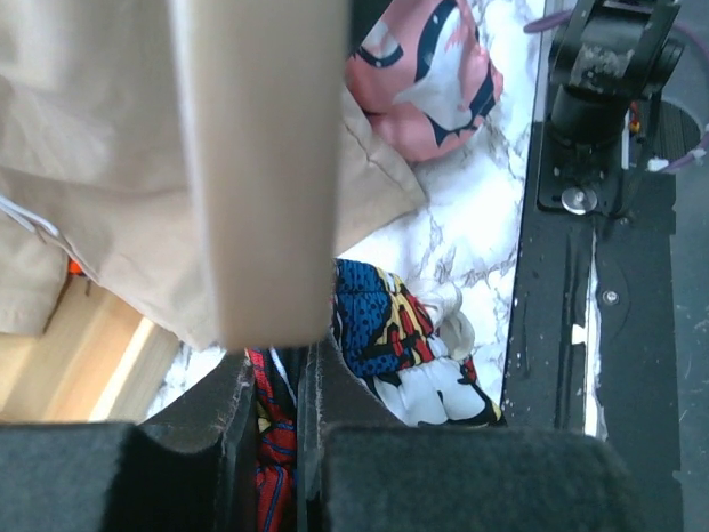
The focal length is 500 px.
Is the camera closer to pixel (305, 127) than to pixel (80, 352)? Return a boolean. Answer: true
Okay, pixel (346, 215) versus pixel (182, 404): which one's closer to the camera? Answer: pixel (182, 404)
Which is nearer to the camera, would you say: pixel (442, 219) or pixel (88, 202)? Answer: pixel (88, 202)
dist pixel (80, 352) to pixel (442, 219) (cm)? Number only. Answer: 37.8
